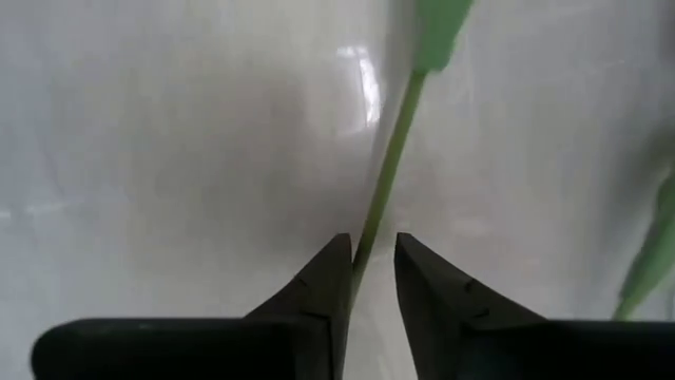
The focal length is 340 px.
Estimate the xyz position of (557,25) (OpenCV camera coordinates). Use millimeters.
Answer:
(71, -55, 111)

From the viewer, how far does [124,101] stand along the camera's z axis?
0.09 meters

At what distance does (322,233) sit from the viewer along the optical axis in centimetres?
11.3

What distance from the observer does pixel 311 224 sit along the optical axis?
4.39 inches

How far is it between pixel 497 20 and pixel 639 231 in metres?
0.10

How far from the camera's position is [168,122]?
98 millimetres

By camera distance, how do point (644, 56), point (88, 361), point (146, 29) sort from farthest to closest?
1. point (644, 56)
2. point (146, 29)
3. point (88, 361)

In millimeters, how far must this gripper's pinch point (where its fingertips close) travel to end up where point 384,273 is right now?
16

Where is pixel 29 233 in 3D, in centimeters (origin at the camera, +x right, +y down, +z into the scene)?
(-9.0, 1.2, 9.8)

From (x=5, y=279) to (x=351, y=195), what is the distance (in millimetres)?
105

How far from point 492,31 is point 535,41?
1.6 cm

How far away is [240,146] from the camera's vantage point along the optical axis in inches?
4.03

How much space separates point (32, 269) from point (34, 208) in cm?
1.9

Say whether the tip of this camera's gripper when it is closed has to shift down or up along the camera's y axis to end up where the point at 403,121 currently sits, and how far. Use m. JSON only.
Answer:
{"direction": "up", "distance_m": 0.041}

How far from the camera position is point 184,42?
94 mm

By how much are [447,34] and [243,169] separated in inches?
2.98

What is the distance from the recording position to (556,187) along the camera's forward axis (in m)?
0.12

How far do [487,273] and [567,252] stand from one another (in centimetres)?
3.4

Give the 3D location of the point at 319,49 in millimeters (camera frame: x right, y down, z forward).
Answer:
(-7, -42, 100)

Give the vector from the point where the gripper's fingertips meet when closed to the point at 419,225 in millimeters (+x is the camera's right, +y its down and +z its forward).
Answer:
(16, -7, 9)

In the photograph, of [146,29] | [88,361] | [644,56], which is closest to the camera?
[88,361]

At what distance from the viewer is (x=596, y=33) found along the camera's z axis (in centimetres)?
11.4

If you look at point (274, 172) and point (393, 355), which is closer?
point (274, 172)

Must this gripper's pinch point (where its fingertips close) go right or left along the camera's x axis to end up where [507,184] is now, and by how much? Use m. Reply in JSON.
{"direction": "right", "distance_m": 0.048}

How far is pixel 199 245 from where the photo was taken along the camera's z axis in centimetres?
10.7

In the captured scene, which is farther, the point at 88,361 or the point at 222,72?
the point at 222,72

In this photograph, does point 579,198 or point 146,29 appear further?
point 579,198
